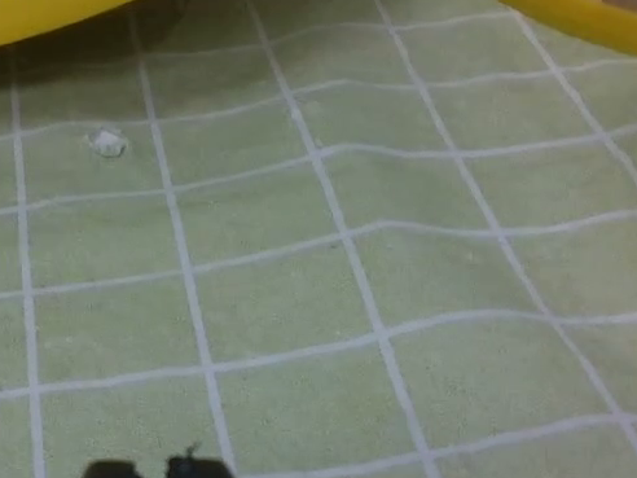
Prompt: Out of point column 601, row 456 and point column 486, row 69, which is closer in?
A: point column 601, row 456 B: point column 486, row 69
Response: A

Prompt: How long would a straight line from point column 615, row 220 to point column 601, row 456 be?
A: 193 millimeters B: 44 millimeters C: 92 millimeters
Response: C

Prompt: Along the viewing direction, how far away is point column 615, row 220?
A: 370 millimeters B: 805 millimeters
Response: A

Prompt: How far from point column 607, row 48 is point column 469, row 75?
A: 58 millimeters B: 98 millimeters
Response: A

